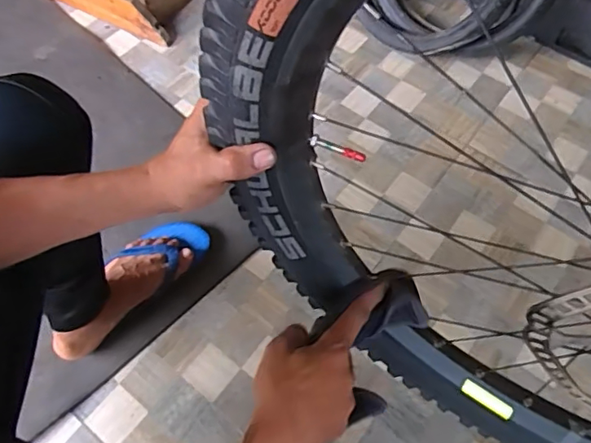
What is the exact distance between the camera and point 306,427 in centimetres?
43.4

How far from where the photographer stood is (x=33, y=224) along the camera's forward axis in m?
0.418

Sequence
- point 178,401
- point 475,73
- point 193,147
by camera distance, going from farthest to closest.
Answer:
point 475,73
point 178,401
point 193,147

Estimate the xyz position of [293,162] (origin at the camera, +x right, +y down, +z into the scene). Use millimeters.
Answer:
(-1, -47, 402)

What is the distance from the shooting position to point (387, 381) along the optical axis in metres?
0.855

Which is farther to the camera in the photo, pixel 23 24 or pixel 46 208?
pixel 23 24

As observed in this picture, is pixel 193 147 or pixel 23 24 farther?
pixel 23 24

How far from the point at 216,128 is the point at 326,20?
5.34 inches

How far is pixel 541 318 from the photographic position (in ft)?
1.067

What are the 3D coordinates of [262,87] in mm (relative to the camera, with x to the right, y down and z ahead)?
(-20, -86, 332)

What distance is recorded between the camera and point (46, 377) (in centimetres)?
84.6

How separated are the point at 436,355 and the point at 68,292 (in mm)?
453

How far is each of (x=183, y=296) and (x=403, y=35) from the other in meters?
0.709

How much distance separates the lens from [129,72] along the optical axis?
3.745ft

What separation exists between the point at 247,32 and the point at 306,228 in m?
0.217

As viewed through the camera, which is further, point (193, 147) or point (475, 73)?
point (475, 73)

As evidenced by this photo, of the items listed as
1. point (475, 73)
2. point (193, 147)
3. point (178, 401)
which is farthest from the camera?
point (475, 73)

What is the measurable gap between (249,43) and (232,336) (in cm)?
65.5

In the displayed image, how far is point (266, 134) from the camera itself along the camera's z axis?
0.371 meters

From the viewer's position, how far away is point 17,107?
0.481 meters

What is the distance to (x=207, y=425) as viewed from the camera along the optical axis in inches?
32.16

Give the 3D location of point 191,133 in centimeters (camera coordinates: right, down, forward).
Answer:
(-8.0, -7.1, 41.6)

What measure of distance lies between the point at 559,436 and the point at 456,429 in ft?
0.914
